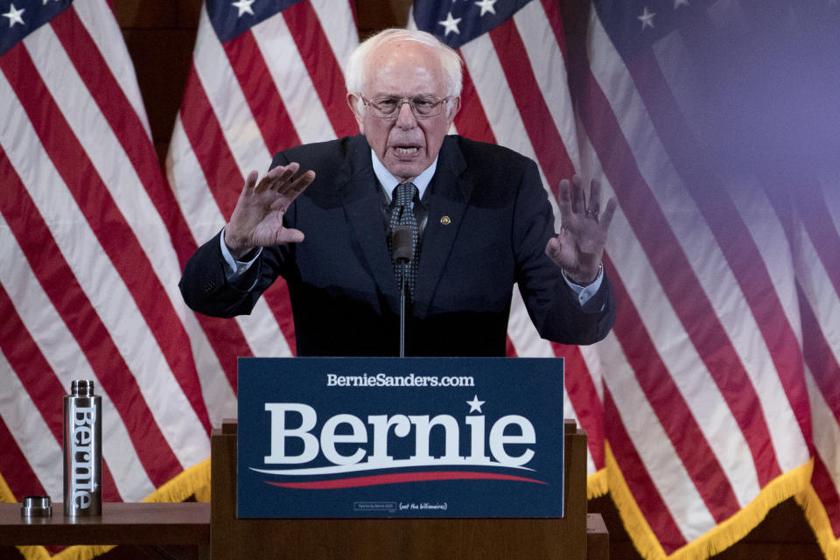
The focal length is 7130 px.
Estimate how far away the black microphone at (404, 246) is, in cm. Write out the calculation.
Opposite edges: (404, 225), (404, 262)
Physical span parallel to the image plane ≈ 6.7 cm
Span in pixels = 262 - 225 = 37 px
Depth = focal length × physical span / span in pixels = 7130 × 6.7 / 37 = 1291.1 cm
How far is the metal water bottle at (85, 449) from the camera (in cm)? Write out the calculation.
Opposite edges: (82, 379), (82, 517)
Physical span parallel to the image plane ≈ 25.1 cm
Span in pixels = 517 - 379 = 138 px
Depth = focal length × physical span / span in pixels = 7130 × 25.1 / 138 = 1296.8 cm
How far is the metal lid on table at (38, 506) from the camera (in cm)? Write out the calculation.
Opposite edges: (21, 506), (51, 506)
Physical span parallel to the image plane ≈ 5.5 cm
Span in pixels = 51 - 21 = 30 px
Depth = focal length × physical span / span in pixels = 7130 × 5.5 / 30 = 1307.2 cm
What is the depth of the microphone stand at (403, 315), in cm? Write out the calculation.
Opposite edges: (404, 260), (402, 357)
Physical span parallel to the image plane ≈ 17.5 cm
Span in pixels = √((404 - 402)² + (357 - 260)²) = 97 px
Depth = focal length × physical span / span in pixels = 7130 × 17.5 / 97 = 1286.3 cm
